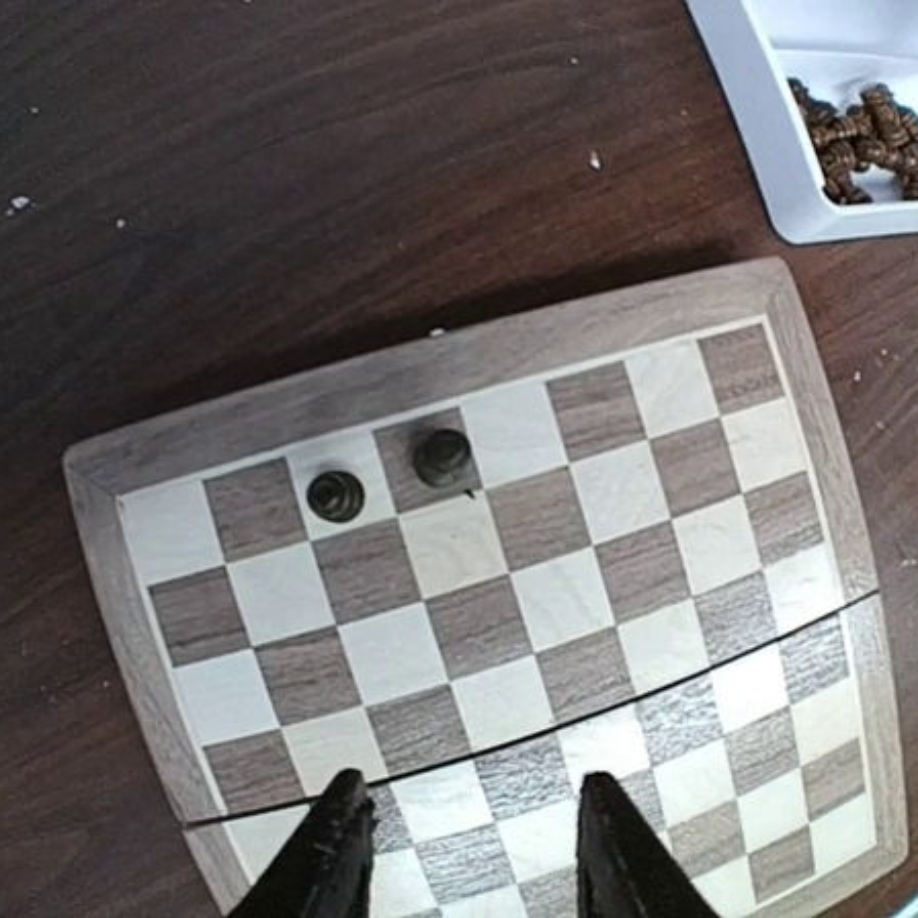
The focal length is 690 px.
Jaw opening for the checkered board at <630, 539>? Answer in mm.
120
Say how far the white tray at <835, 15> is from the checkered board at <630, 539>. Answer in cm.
31.0
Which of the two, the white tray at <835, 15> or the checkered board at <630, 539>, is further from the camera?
white tray
